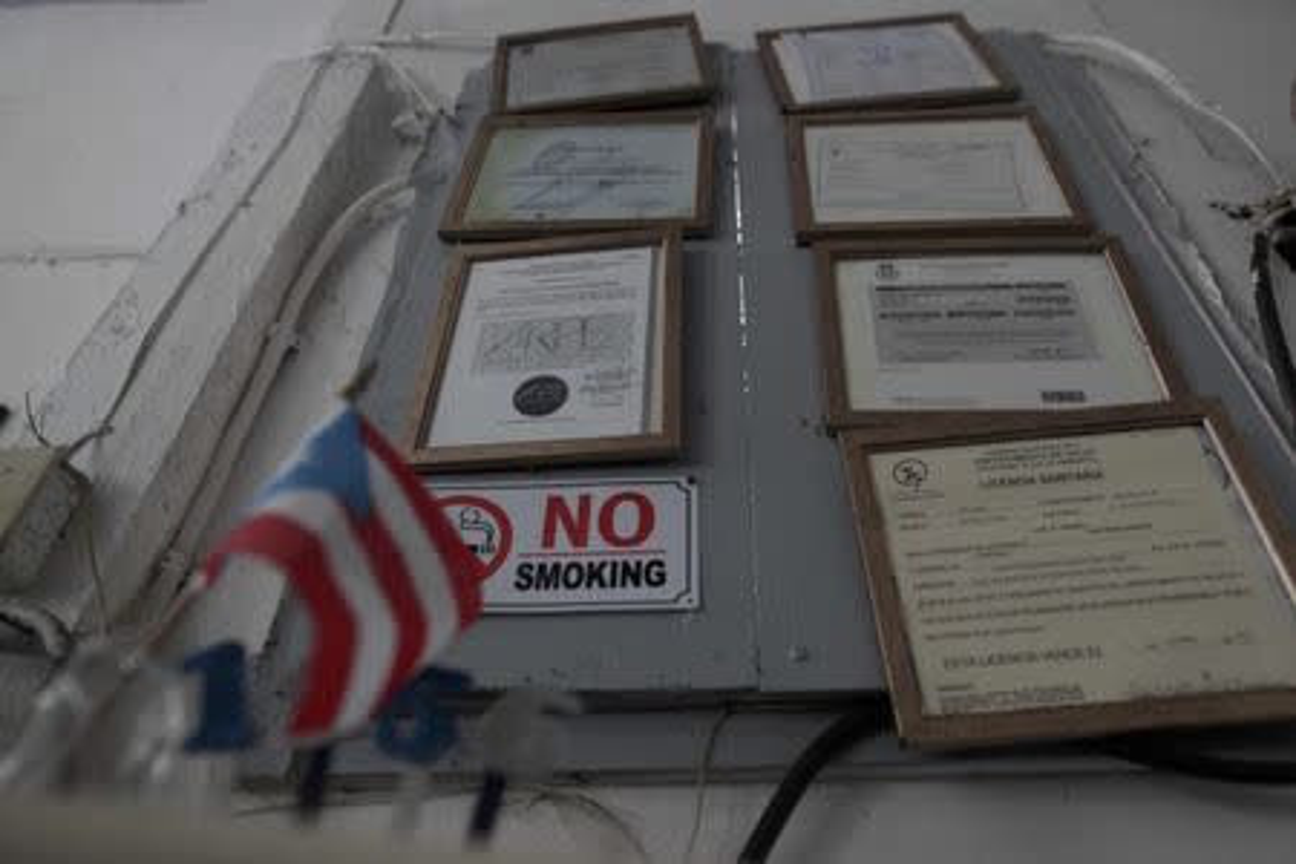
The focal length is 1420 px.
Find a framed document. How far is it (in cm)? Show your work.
Location: (983, 329)
Endpoints: (822, 326), (1156, 332)
Apparent size = √((1156 - 822)² + (332 - 326)²) = 334 px
True size ≈ 31.6 cm
Distance = focal length · true size / apparent size = 1420 · 31.6 / 334 = 134.3 cm
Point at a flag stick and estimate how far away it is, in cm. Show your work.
Location: (315, 781)
Endpoints: (303, 822), (324, 744)
Apparent size = √((324 - 303)² + (822 - 744)²) = 81 px
True size ≈ 4.3 cm
Distance = focal length · true size / apparent size = 1420 · 4.3 / 81 = 75.4 cm
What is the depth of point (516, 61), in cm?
180.0
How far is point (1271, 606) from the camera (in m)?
1.10
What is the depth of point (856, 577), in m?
1.18
